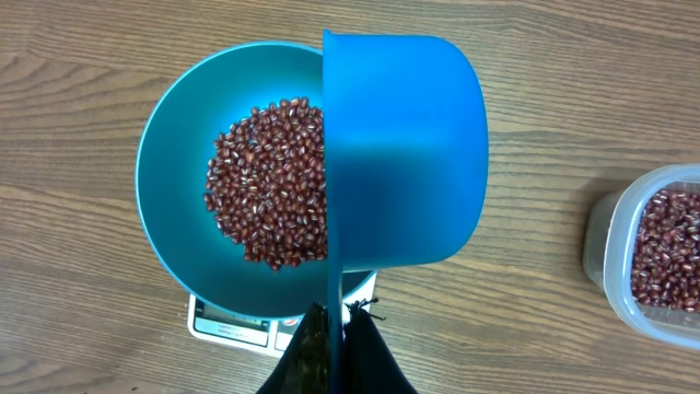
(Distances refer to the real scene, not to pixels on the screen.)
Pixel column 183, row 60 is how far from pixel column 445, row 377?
About 365 millimetres.
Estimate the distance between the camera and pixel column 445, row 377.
About 308 millimetres.
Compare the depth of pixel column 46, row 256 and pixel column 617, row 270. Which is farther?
Pixel column 46, row 256.
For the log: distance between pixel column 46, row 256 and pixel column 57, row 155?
About 95 millimetres.
